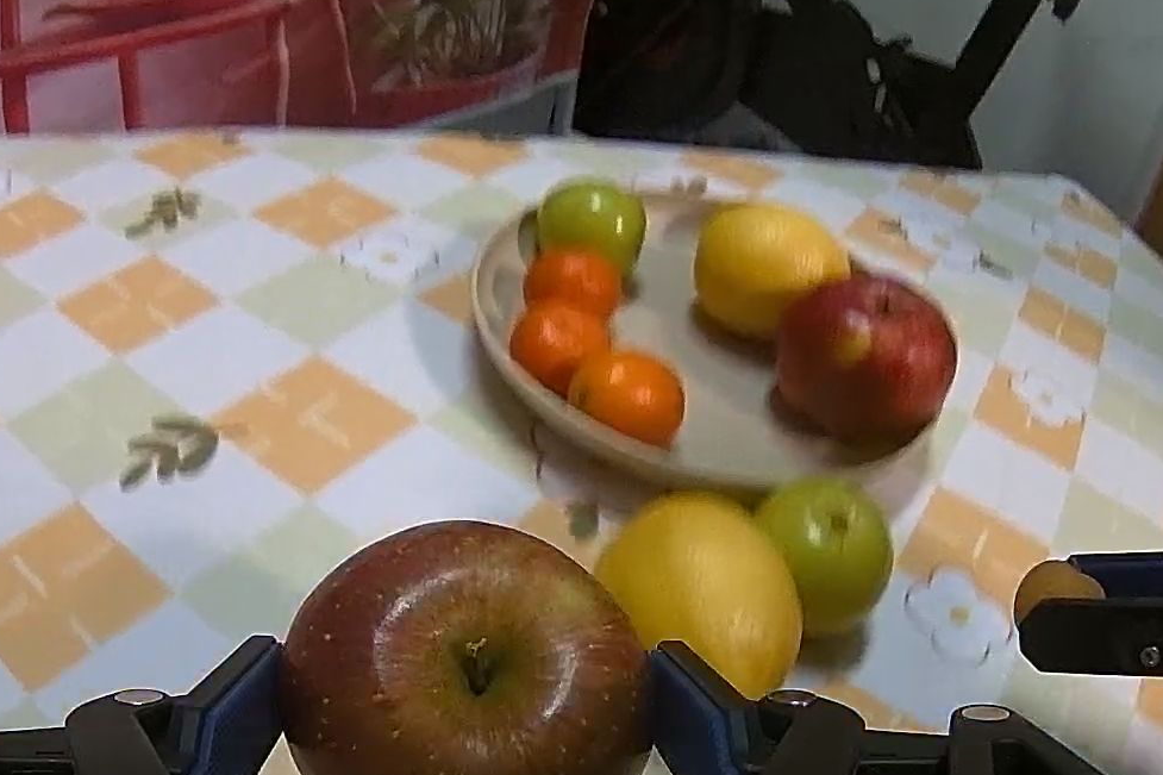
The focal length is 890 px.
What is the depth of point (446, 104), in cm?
118.9
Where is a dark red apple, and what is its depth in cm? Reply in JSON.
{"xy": [469, 695], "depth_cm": 13.1}
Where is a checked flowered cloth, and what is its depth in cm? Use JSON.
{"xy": [64, 404], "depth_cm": 31.7}
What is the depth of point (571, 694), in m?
0.130
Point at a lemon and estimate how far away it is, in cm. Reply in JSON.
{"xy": [767, 267], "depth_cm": 33.2}
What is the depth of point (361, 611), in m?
0.136
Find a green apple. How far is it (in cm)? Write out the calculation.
Pixel: (591, 227)
Edges: (540, 204), (644, 239)
Apparent span = √((644 - 540)² + (239 - 204)²) = 110 px
True span ≈ 4.7 cm
Distance from the camera = focal length × true span / apparent span = 890 × 4.7 / 110 = 38.0 cm
